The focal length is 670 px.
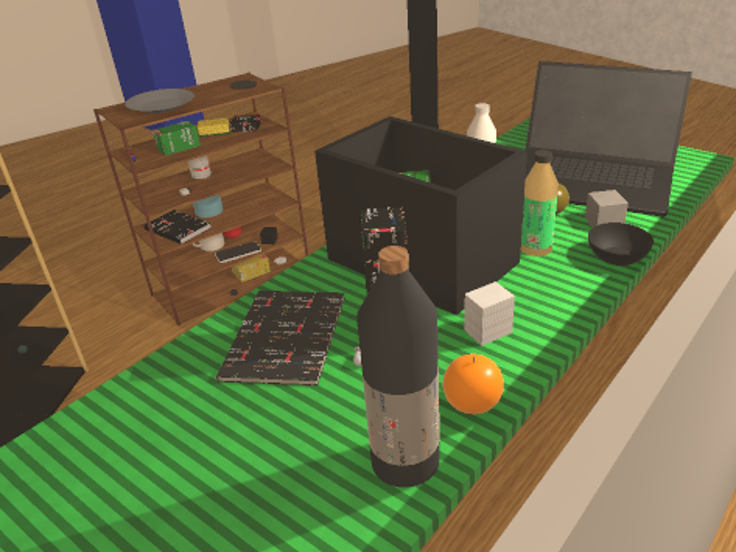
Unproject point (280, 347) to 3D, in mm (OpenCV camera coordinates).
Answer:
(-135, 111, 1048)

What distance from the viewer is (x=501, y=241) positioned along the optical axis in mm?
1135

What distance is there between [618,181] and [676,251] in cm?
133.0

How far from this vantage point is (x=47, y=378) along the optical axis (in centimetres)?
220.1

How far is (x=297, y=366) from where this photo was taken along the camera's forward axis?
3.306 feet

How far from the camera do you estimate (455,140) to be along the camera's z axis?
46.24 inches

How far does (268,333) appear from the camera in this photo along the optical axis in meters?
1.080

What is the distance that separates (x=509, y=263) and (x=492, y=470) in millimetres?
793

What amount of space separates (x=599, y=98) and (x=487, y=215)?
2.163 feet

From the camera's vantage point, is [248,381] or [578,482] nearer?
[578,482]

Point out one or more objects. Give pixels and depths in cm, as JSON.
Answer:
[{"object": "laptop", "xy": [609, 129], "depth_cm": 152.8}, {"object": "cube", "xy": [606, 207], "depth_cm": 126.1}, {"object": "bowl", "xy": [620, 243], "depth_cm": 123.0}, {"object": "book", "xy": [283, 339], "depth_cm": 106.3}]

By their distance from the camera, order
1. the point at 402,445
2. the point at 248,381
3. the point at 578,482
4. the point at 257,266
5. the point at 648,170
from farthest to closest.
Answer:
1. the point at 257,266
2. the point at 648,170
3. the point at 248,381
4. the point at 402,445
5. the point at 578,482

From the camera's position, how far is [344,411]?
0.935m

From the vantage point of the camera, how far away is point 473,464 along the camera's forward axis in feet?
2.748

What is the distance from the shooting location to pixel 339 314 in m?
1.124

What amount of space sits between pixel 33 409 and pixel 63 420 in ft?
4.184

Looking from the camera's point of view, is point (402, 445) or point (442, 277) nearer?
point (402, 445)

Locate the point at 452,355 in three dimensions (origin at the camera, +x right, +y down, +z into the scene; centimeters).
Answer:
(12.9, 12.2, 101.6)
